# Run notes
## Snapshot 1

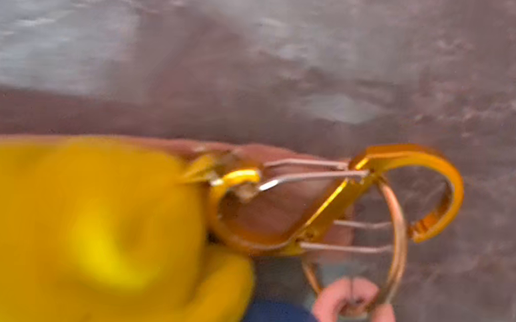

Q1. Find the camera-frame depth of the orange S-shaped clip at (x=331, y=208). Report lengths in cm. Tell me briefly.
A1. I'd say 10.2 centimetres.

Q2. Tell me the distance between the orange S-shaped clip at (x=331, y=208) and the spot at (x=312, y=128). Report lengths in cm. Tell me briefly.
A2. It's about 2.0 centimetres.

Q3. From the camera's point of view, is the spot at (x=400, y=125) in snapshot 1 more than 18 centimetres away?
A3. No.

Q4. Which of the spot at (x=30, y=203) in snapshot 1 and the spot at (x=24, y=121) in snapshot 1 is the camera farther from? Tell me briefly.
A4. Farther: the spot at (x=24, y=121) in snapshot 1

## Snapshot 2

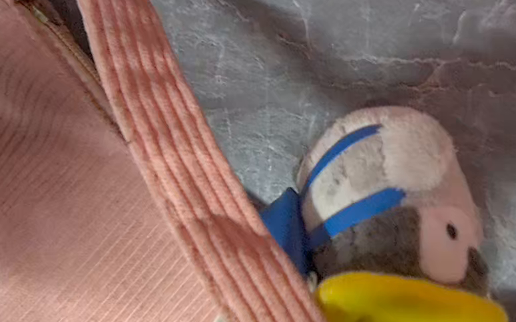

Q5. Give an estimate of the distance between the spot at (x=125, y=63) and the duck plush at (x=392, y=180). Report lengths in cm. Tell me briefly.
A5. roughly 8.6 centimetres

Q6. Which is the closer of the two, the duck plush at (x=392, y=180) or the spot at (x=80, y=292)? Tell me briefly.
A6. Looks like the duck plush at (x=392, y=180).

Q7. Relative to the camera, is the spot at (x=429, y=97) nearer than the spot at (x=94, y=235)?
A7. Yes.

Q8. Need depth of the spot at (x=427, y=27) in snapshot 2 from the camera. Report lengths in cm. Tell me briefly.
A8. I'd say 16.4 centimetres.

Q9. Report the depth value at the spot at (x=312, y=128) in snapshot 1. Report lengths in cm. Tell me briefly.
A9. Looks like 11.2 centimetres.

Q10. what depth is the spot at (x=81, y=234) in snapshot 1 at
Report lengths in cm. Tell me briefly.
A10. Estimated at 8.1 centimetres.

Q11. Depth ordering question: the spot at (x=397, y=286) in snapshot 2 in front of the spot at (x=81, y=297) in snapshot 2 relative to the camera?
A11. Yes.

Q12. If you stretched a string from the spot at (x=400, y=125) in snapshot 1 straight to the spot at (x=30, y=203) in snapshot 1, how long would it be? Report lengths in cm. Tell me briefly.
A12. approx 7.3 centimetres

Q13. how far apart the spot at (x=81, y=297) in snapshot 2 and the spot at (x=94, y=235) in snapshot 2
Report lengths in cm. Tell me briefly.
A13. I'd say 2.4 centimetres.

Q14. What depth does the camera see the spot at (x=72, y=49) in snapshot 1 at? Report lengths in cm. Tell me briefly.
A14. Looks like 13.5 centimetres.

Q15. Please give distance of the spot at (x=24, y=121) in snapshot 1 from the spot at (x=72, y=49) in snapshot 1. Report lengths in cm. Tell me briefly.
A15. Best guess: 2.4 centimetres.

